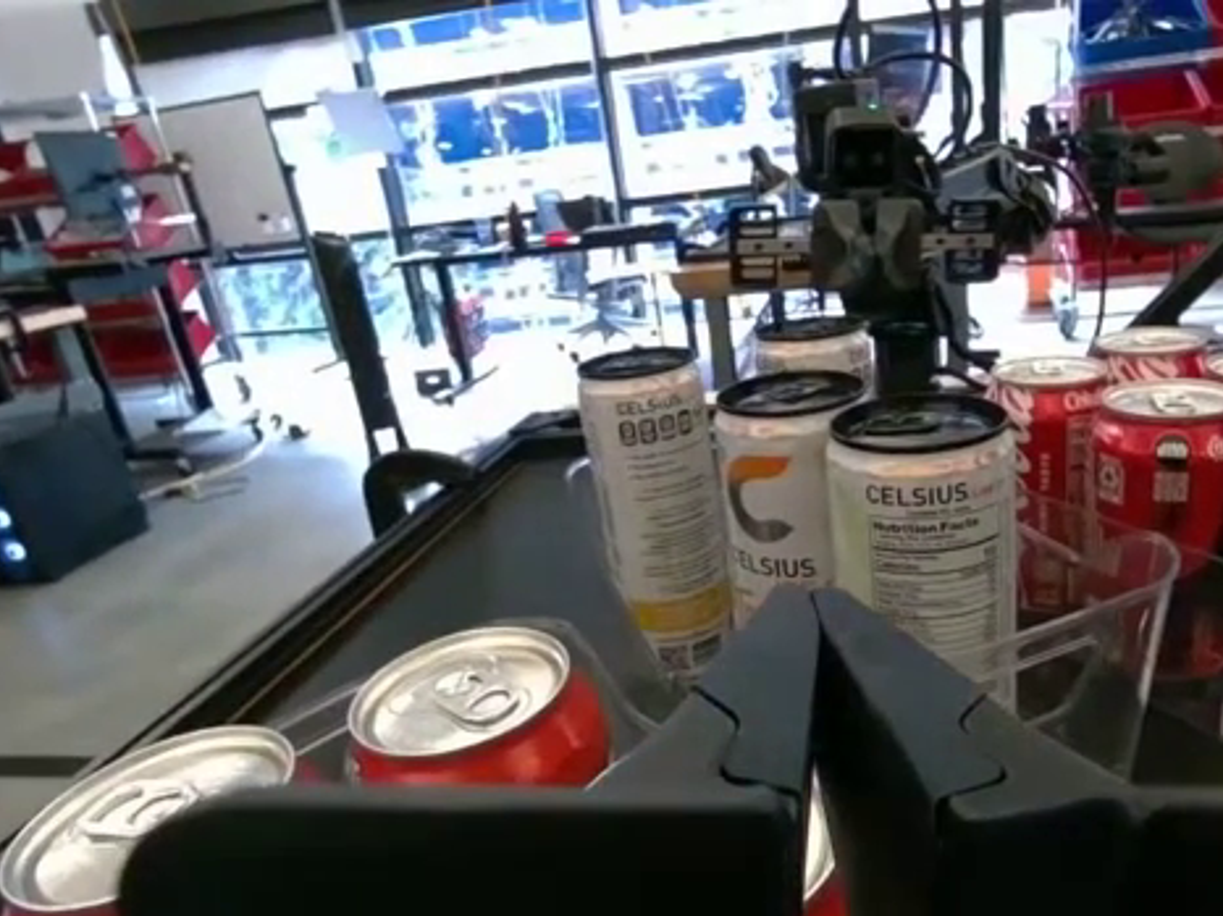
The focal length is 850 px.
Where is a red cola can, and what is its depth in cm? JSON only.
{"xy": [1171, 431], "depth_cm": 35.5}
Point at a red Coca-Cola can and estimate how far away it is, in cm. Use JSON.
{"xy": [476, 712], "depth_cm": 23.0}
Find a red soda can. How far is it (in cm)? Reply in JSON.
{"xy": [69, 851], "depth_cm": 18.6}
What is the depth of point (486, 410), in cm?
338.2
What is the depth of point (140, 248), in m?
3.372
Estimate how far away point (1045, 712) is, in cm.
35.0
